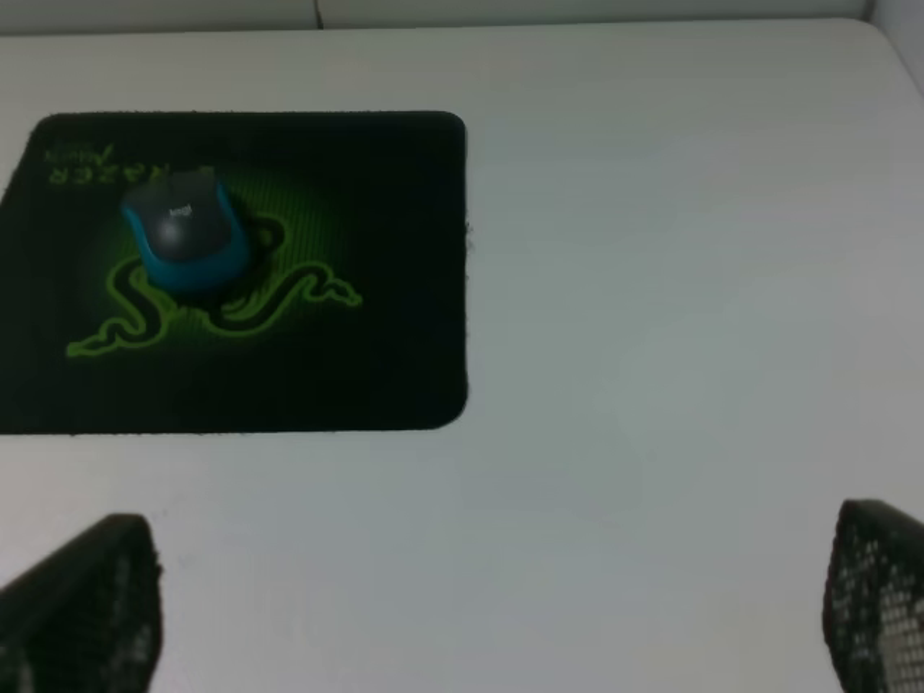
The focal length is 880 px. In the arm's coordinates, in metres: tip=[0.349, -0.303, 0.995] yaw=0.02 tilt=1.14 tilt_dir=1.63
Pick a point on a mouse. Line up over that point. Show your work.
Mouse: pixel (185, 233)
Going straight down, the gripper lands: below the picture
Gap right in the picture ~ -0.149 m
Gap up in the picture ~ 0.293 m
Picture right, in the arm's axes = (cos(yaw), sin(yaw)) = (cos(0.02), sin(0.02)) = (1.000, 0.020)
Picture up, in the arm's axes = (-sin(yaw), cos(yaw)) = (-0.020, 1.000)
Move = gap right * picture right + gap up * picture up = -0.149 * (1.000, 0.020) + 0.293 * (-0.020, 1.000) = (-0.155, 0.290) m
New position = tip + move = (0.349, -0.303) + (-0.155, 0.290) = (0.194, -0.013) m
Length of the move = sqrt((-0.155)**2 + 0.290**2) = 0.329 m
Lined up before the move (within 0.02 m)? 0.329 >= 0.02, so no
